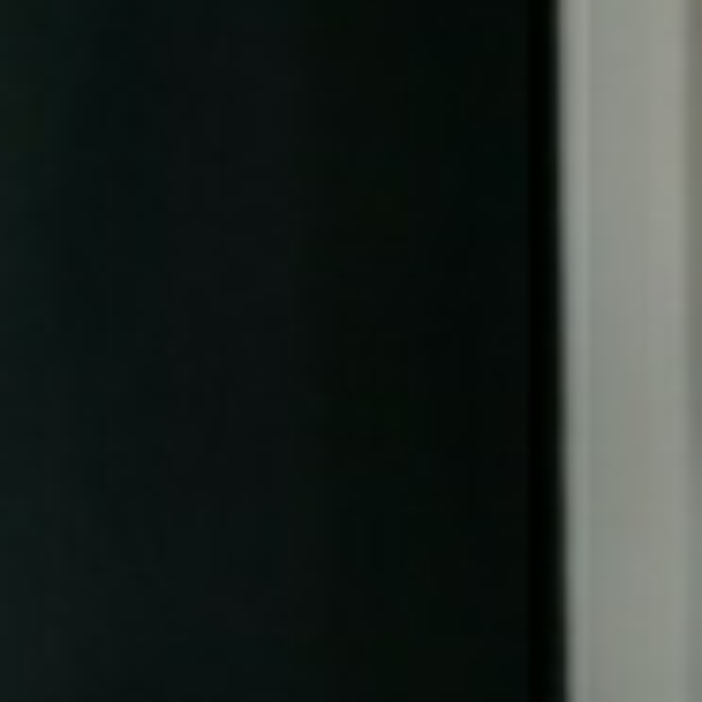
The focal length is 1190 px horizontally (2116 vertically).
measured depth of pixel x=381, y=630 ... 0.095 metres.
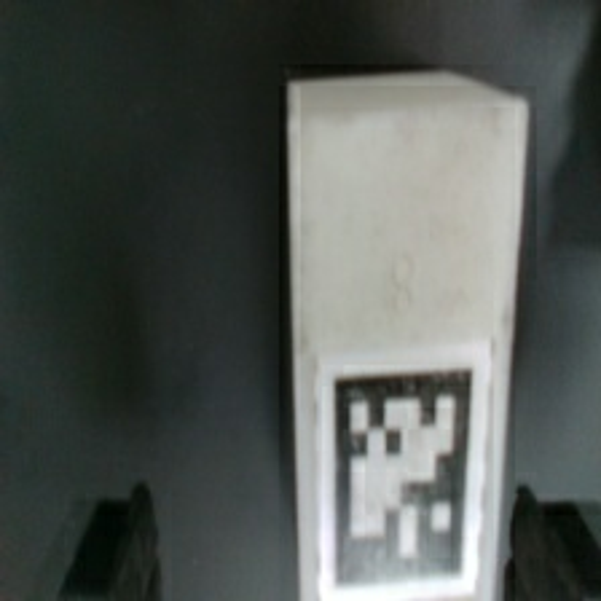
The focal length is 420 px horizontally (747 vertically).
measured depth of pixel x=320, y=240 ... 0.054 metres.
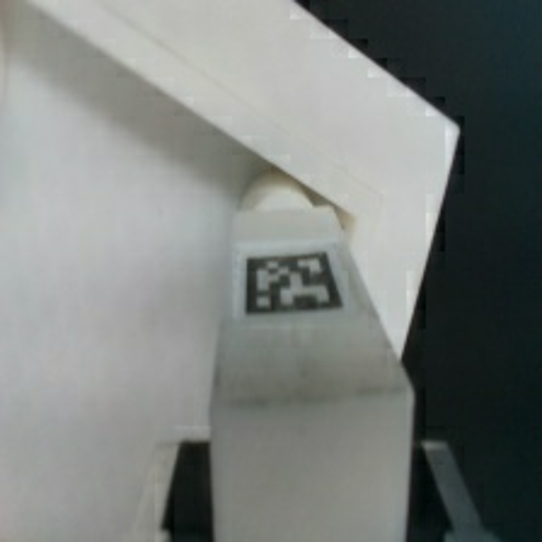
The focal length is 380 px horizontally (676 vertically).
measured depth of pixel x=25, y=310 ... 0.143 metres.
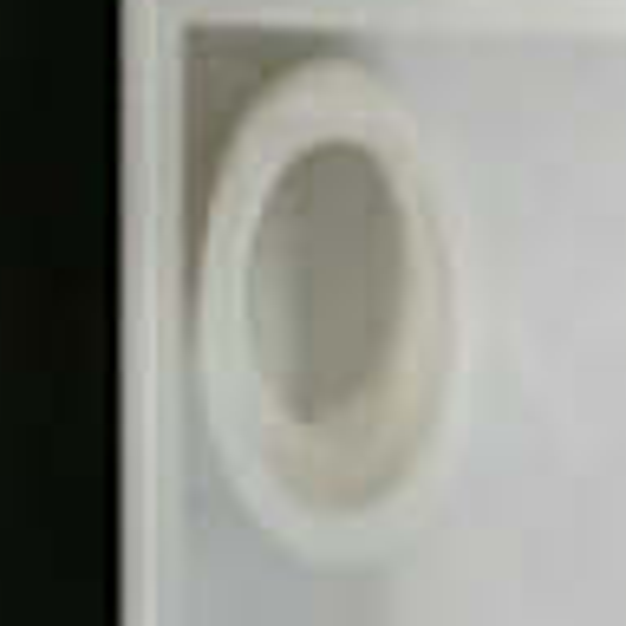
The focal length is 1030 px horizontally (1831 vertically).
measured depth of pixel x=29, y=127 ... 0.142 metres.
